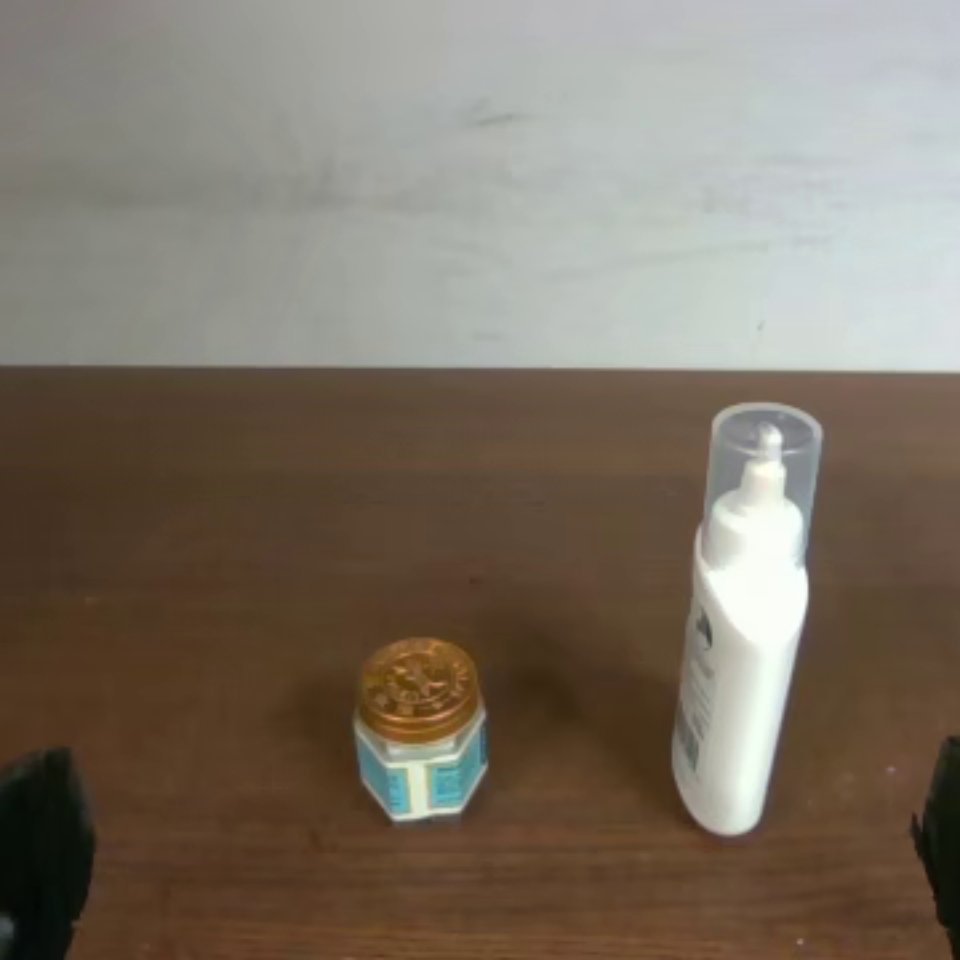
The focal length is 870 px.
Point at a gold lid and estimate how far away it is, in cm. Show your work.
Pixel: (420, 697)
Edges: (358, 690), (478, 690)
Span in the image = 478 - 358 = 120 px
Physical span ≈ 3.8 cm
Distance from the camera = focal length * physical span / span in the image = 870 * 3.8 / 120 = 27.6 cm
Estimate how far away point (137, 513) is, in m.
0.47
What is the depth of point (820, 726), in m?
0.33
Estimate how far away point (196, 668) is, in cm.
36.0
